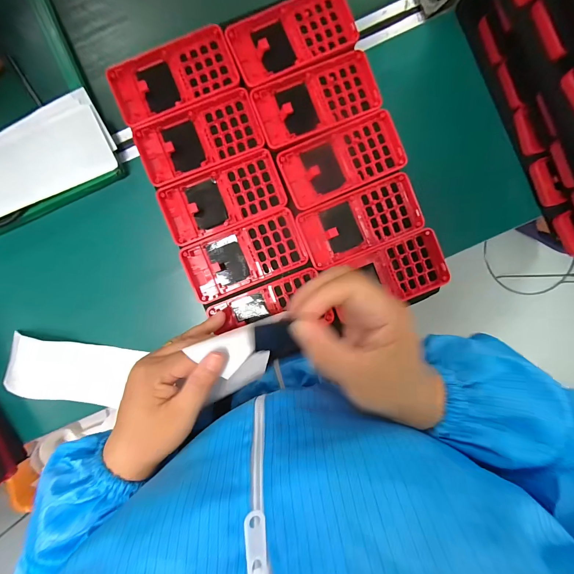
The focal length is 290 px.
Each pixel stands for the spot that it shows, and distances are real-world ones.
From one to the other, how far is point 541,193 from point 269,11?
1.289 ft

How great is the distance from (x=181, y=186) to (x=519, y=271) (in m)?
1.300

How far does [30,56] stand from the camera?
0.393 meters

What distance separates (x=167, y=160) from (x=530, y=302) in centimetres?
138.2

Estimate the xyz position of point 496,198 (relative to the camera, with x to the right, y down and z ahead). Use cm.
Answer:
(30.7, -13.0, 42.2)

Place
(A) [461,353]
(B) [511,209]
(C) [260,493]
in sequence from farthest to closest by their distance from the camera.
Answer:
(B) [511,209] > (A) [461,353] > (C) [260,493]

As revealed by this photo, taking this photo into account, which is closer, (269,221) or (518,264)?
(269,221)

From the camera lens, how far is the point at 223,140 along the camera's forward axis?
30.0 cm

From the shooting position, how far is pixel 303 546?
0.137 metres

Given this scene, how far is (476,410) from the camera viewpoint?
0.190 metres

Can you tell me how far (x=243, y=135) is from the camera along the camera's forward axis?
0.300 meters

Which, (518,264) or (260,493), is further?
(518,264)

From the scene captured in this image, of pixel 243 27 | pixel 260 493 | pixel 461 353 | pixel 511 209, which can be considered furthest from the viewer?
pixel 511 209

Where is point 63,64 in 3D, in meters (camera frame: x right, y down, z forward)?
(-0.298, -0.297, 0.385)

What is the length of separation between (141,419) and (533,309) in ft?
4.697

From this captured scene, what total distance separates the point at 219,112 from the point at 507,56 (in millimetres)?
362

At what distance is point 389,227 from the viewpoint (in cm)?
30.5

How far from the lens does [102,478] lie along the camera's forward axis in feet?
0.712

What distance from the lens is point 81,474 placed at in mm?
219

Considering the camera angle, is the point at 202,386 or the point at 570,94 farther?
the point at 570,94

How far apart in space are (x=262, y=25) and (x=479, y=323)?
128.0 cm

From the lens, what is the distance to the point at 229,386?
0.280 metres

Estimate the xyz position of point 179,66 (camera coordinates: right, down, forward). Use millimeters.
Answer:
(-110, -225, 296)
